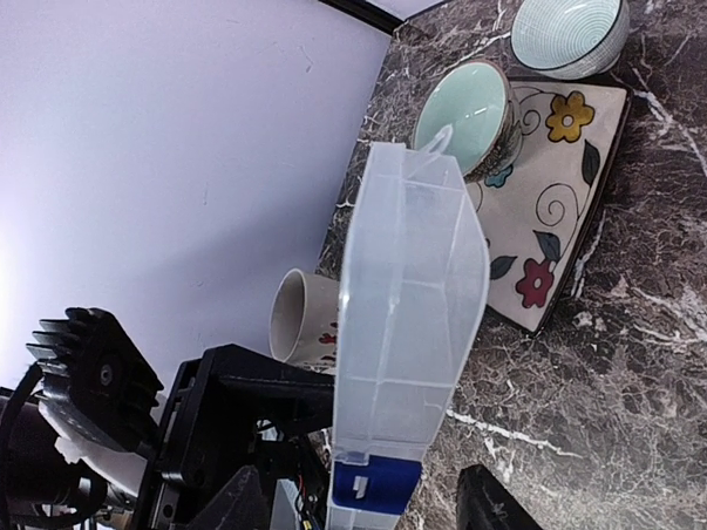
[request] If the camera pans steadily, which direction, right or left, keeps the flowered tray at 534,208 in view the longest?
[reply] Right
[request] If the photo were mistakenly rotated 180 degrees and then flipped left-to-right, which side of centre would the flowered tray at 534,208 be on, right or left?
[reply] Right
